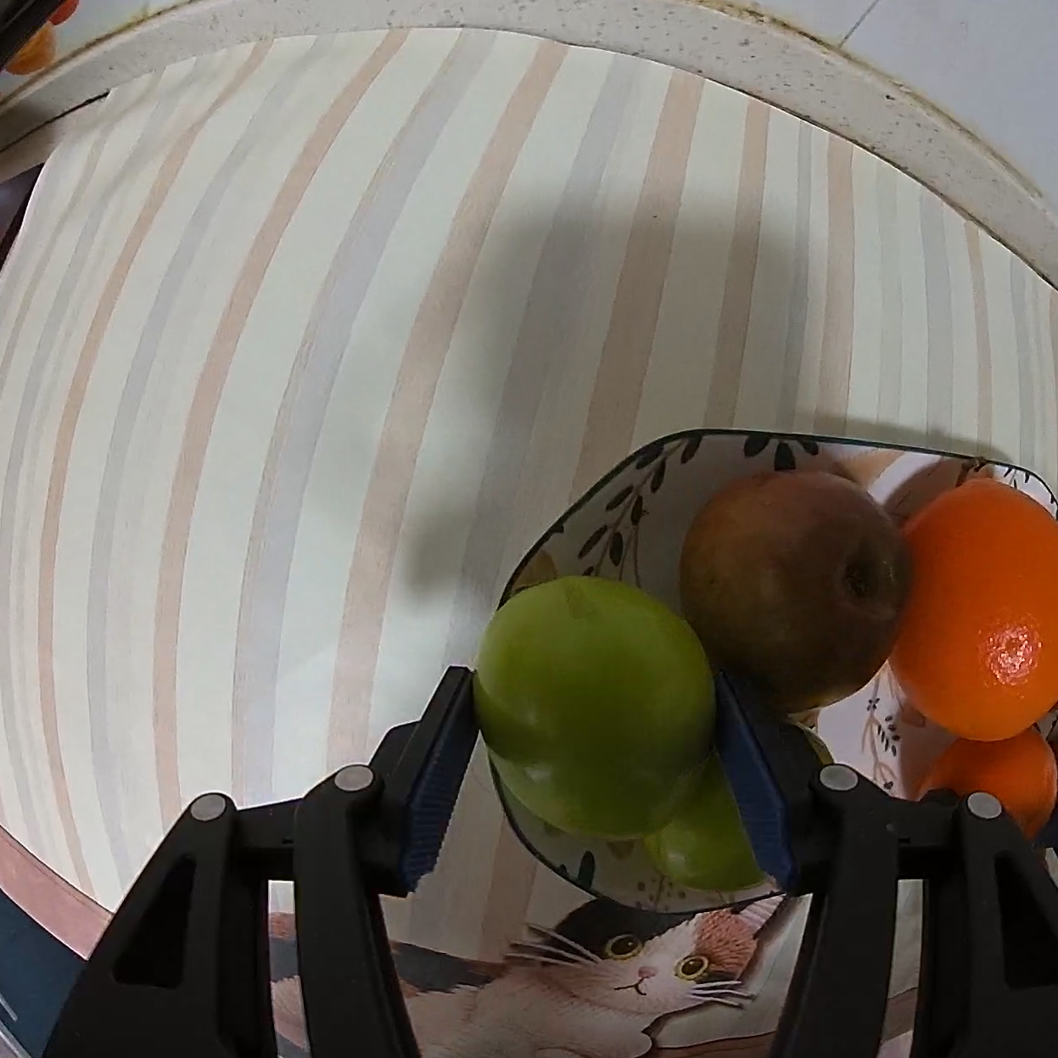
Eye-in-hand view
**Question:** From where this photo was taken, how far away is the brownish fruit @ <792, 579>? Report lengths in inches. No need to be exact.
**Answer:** about 4 in

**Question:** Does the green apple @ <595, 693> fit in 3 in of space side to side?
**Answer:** yep

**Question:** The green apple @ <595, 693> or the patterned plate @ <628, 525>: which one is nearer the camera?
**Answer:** the green apple

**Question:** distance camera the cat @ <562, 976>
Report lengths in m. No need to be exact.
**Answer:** about 0.16 m

